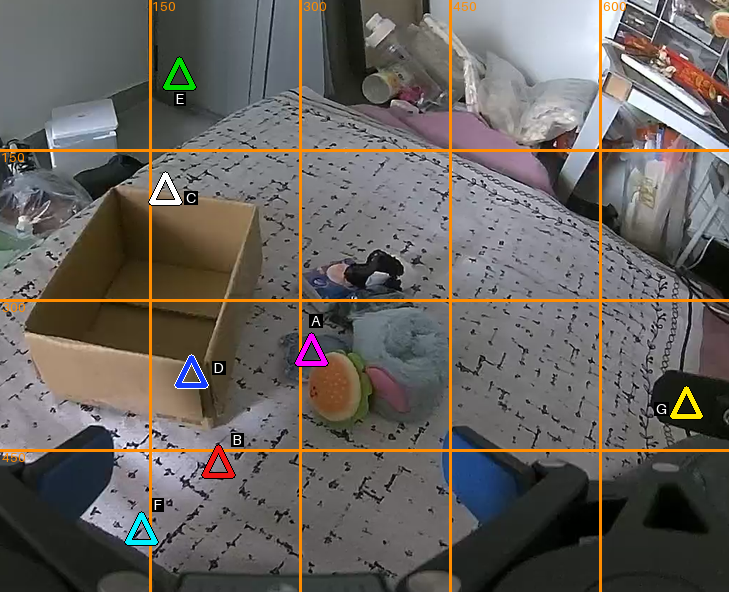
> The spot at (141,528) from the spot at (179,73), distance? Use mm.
The 3D distance between the spot at (141,528) and the spot at (179,73) comes to 1624 mm.
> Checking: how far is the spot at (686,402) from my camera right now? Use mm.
Seen from the camera, the spot at (686,402) lies at a depth of 151 mm.
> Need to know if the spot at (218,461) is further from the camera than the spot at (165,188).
No
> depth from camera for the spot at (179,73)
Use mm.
From where the picture was taken, the spot at (179,73) is about 1594 mm away.
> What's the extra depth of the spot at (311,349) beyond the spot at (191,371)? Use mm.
The extra depth of the spot at (311,349) over the spot at (191,371) is 131 mm.
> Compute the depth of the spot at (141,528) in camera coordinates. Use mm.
The spot at (141,528) lies at roughly 344 mm from the camera.
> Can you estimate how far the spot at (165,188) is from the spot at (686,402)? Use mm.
Between the spot at (686,402) and the spot at (165,188), the distance is 606 mm.
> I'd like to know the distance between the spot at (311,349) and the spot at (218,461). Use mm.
A string stretched from the spot at (311,349) to the spot at (218,461) would measure 135 mm.
